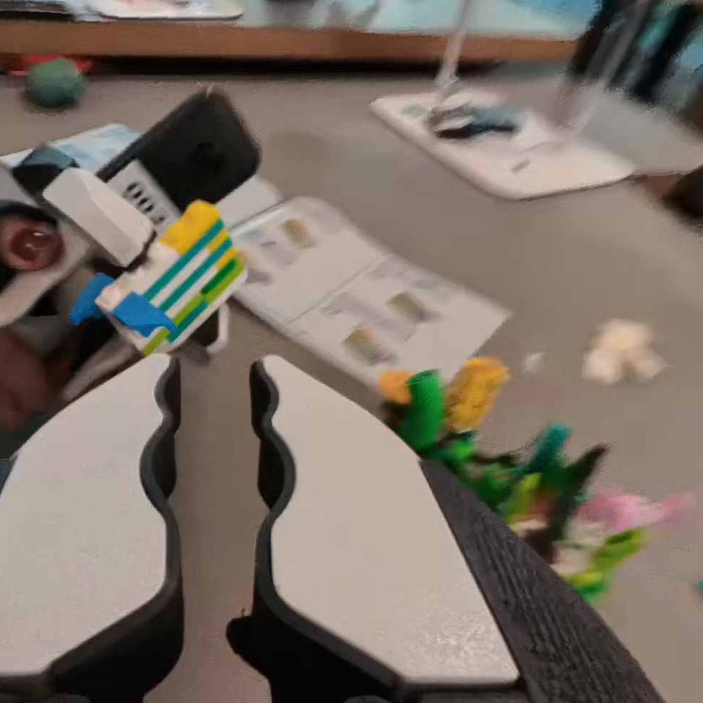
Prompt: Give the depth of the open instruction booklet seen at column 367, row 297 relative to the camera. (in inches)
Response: Roughly 15.9 inches.

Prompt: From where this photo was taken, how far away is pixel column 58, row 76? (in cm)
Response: Roughly 52.0 centimeters.

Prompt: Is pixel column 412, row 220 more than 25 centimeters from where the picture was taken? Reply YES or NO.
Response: YES.

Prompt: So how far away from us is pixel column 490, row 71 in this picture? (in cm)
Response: Roughly 85.3 centimeters.

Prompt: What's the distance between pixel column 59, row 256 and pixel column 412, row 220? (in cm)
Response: Roughly 36.9 centimeters.

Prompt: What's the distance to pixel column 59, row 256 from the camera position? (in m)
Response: Roughly 0.166 meters.

